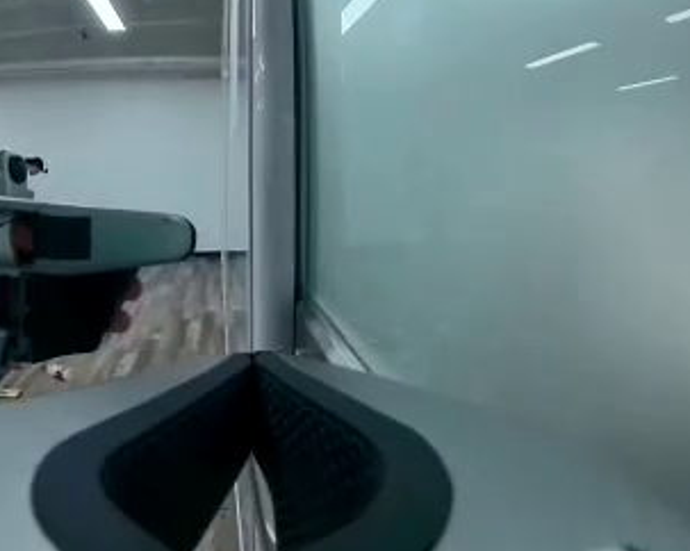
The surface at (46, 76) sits 2.34 m from the camera.
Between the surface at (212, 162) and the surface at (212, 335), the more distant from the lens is the surface at (212, 162).
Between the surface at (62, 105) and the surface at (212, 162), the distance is 1.85 m.
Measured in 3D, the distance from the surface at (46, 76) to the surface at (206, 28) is 1.93 m.
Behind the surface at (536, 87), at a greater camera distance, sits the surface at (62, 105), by 2.42 m.
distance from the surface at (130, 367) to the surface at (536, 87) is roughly 2.12 m
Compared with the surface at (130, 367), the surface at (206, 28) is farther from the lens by 0.95 m.
